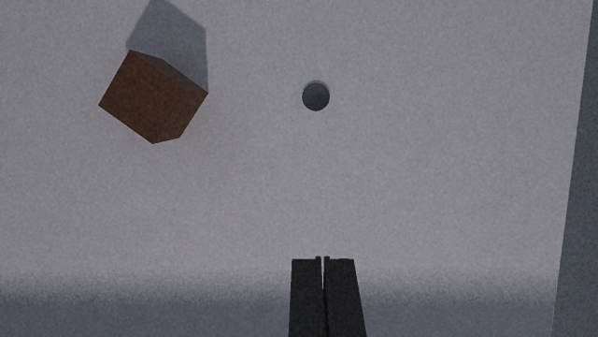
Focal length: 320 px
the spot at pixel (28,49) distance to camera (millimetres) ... 242
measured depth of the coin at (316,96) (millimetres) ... 234
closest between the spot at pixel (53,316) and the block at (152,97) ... block at (152,97)
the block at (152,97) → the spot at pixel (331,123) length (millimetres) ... 122
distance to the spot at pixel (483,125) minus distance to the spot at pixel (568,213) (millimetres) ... -794
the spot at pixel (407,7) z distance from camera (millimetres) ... 221
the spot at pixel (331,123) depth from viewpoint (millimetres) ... 239
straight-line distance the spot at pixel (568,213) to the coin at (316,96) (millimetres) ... 1175
